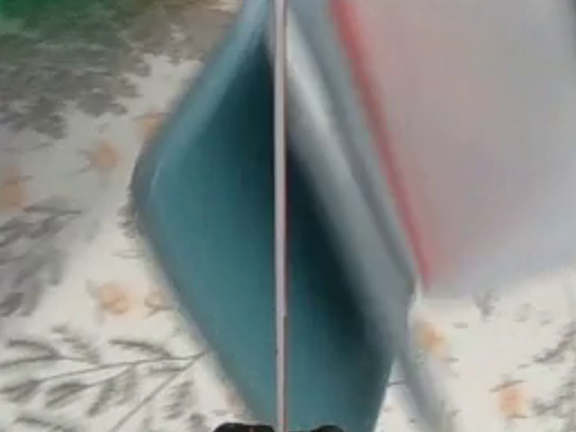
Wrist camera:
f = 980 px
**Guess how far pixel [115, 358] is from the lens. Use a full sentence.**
Pixel [115, 358] has a depth from the camera of 39.2 centimeters.

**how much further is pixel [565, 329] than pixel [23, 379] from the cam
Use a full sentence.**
In this image, pixel [565, 329] is behind pixel [23, 379] by roughly 10.0 centimeters.

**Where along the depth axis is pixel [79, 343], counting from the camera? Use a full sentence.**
The distance between the lens and pixel [79, 343] is 39.0 centimeters.

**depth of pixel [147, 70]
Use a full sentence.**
From the lens, pixel [147, 70] is about 46.6 centimeters away.

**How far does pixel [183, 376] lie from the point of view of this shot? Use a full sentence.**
Pixel [183, 376] sits 39.8 centimeters from the camera.

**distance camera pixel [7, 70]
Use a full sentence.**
The distance between the lens and pixel [7, 70] is 43.9 centimeters.

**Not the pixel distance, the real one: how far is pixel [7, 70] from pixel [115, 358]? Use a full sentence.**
The straight-line distance between pixel [7, 70] and pixel [115, 358] is 14.4 centimeters.

